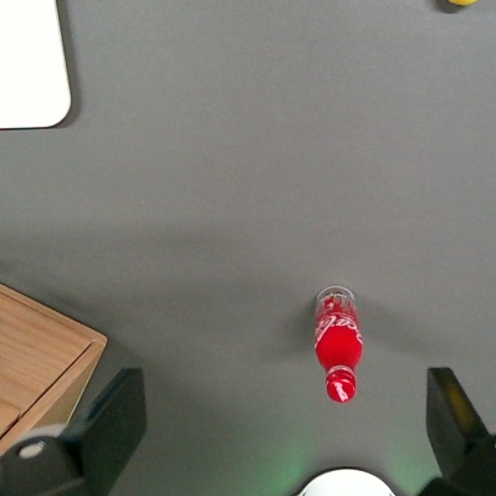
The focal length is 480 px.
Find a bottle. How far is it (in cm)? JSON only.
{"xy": [338, 339], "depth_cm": 50.3}
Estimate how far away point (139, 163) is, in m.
0.58
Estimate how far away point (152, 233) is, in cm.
59.9
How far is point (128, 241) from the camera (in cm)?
60.2
